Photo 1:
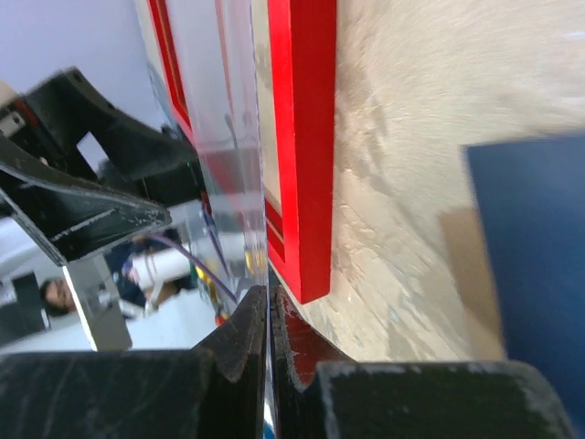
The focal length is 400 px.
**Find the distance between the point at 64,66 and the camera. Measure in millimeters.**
640 millimeters or so.

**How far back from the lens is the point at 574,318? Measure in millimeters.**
The depth is 97 millimeters.

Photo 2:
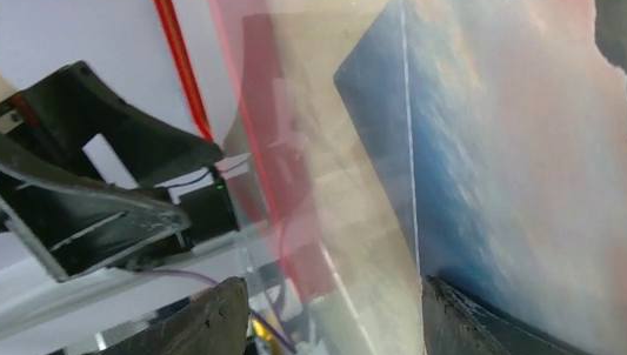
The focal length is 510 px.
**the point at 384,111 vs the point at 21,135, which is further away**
It would be the point at 21,135.

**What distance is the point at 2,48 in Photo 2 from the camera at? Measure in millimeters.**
Depth: 711 millimeters.

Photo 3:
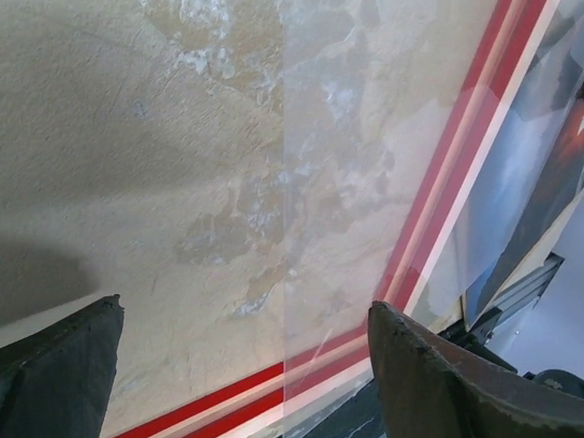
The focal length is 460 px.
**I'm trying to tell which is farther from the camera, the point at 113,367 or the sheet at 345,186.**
The sheet at 345,186, by depth.

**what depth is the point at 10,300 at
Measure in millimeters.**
I'd estimate 131 millimeters.

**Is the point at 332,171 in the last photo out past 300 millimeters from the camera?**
Nope.

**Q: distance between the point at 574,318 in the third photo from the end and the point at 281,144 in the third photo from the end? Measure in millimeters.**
131 millimeters

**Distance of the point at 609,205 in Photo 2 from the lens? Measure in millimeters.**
Close to 74 millimeters.

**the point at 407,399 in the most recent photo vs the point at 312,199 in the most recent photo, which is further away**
The point at 312,199 in the most recent photo, it's more distant.

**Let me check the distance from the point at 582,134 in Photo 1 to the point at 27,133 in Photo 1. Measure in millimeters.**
That's roughly 319 millimeters.

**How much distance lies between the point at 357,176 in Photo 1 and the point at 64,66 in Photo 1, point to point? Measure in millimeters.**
About 662 millimeters.

